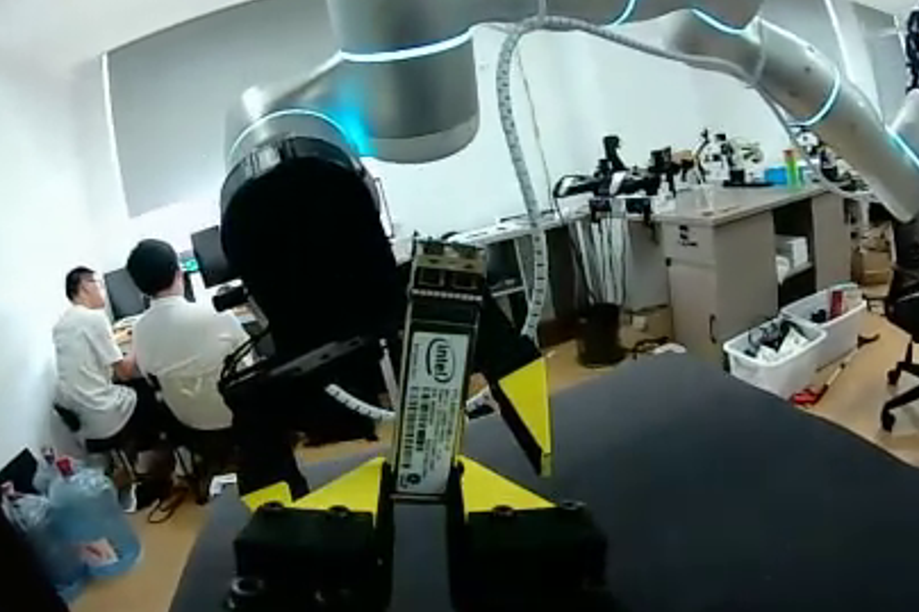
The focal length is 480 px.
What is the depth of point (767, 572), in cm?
23.3
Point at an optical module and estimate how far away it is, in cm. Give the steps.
Location: (428, 376)
Edge pixels: (404, 369), (469, 376)
Apparent size = √((469 − 404)² + (376 − 369)²) = 65 px
Real size ≈ 1.5 cm
Distance from the camera = focal length × real size / apparent size = 480 × 1.5 / 65 = 11.1 cm
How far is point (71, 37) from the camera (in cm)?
209.6
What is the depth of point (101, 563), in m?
1.308
